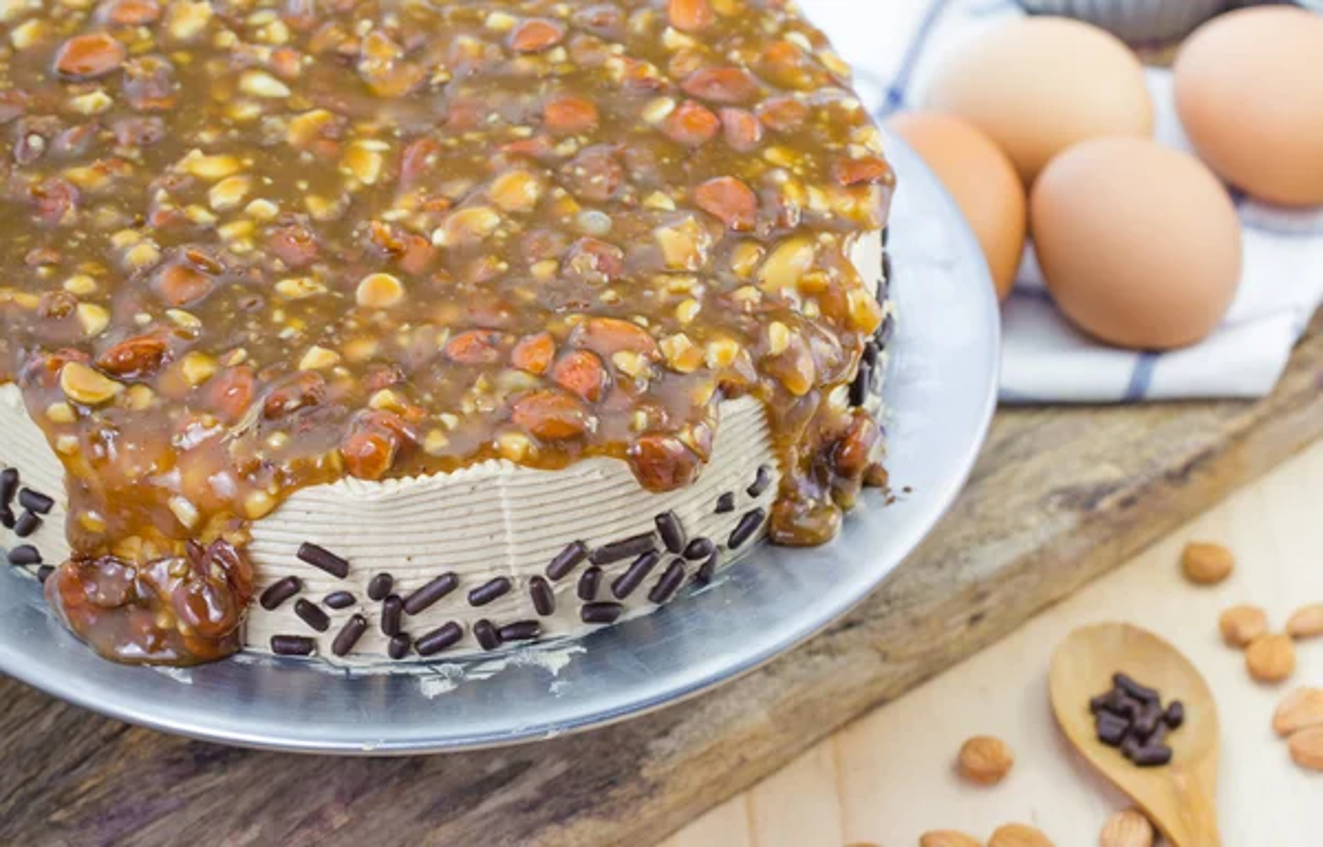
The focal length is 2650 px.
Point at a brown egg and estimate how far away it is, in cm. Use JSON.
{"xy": [1044, 89], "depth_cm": 64.2}
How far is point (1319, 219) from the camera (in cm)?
65.8
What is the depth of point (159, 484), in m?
0.49
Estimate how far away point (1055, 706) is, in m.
0.58
